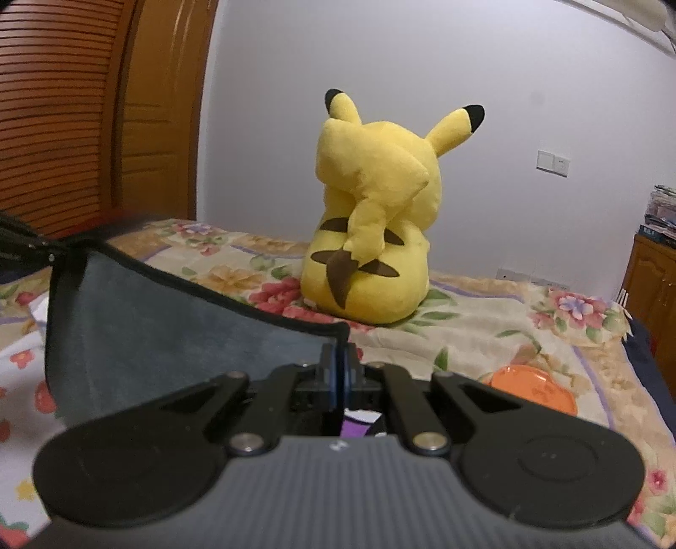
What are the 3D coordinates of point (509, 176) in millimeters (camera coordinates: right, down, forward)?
(779, -466, 1241)

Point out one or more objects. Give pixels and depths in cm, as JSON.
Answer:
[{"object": "orange-lidded cup", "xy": [532, 389], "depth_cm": 17.8}, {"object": "wooden door", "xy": [106, 118], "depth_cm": 63.0}, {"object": "purple strip", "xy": [353, 429], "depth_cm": 29.0}]

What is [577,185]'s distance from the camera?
112.4 centimetres

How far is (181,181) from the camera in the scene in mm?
1609

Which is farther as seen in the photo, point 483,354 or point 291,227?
point 291,227

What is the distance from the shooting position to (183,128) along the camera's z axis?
1.50 metres

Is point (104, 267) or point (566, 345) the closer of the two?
point (104, 267)

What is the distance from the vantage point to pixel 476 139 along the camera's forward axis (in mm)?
1239

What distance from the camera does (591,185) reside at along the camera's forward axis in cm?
109.3

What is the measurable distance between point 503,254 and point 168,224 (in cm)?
141.9

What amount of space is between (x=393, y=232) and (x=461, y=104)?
1098 millimetres

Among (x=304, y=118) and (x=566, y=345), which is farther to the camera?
(x=304, y=118)

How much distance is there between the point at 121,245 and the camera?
650 millimetres

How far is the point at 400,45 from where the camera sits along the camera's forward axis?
3.888ft

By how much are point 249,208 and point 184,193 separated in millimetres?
426

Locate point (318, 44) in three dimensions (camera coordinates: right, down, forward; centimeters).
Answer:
(-11.6, -121.0, 129.1)

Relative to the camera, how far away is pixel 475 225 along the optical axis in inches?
53.98

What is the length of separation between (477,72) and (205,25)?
5.194 feet
